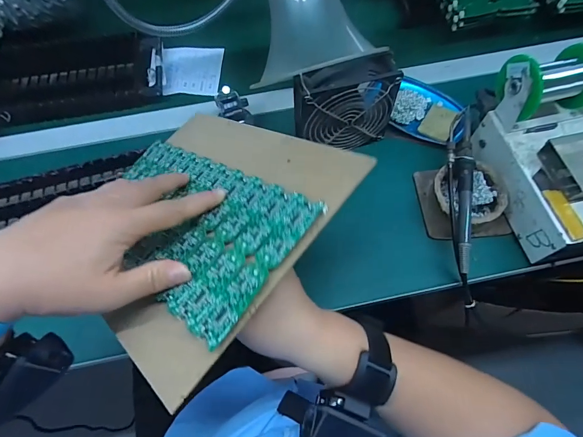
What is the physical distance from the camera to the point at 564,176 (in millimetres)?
380

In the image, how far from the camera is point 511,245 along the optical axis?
43.5 cm

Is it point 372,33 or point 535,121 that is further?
point 372,33

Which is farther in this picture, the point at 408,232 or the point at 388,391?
the point at 408,232

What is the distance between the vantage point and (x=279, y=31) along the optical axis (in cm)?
41.3

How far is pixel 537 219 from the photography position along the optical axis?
1.270 feet

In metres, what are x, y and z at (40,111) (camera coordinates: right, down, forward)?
(-0.391, -0.166, 0.552)

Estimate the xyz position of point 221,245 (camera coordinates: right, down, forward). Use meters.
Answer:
(-0.055, 0.021, 0.279)

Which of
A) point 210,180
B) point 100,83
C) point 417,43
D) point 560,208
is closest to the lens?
point 210,180

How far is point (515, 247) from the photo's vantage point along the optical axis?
429mm

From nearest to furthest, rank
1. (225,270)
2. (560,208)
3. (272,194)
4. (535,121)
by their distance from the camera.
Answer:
(225,270) → (272,194) → (560,208) → (535,121)

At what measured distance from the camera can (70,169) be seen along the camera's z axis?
461 mm

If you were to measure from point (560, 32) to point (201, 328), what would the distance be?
2.341ft

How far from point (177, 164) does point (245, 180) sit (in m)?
0.103

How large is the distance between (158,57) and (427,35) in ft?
1.505

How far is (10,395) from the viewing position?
0.816 ft

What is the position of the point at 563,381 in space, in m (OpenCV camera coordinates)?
(0.838, 0.502, 1.095)

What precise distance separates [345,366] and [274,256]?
10.8 centimetres

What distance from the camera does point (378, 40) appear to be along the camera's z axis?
2.154 ft

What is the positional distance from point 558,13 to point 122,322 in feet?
2.390

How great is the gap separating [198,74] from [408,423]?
1.810 feet

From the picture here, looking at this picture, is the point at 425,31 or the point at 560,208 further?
the point at 425,31

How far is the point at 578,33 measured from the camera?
586 millimetres
